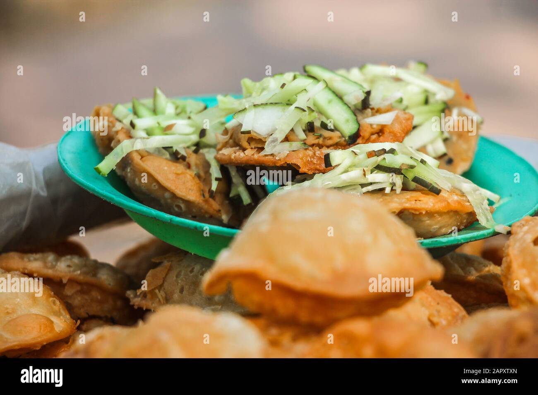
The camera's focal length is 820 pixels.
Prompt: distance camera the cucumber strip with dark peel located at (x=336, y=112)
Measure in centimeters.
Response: It's 38.1 centimeters away.

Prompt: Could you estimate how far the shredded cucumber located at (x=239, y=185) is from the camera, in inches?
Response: 15.4 inches.

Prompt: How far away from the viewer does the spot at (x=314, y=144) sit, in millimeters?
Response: Its depth is about 373 millimeters.

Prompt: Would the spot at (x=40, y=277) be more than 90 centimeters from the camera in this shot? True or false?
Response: False

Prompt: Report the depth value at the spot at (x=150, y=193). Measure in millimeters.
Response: Around 381 millimeters.

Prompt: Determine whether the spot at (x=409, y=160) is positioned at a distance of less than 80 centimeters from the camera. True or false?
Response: True

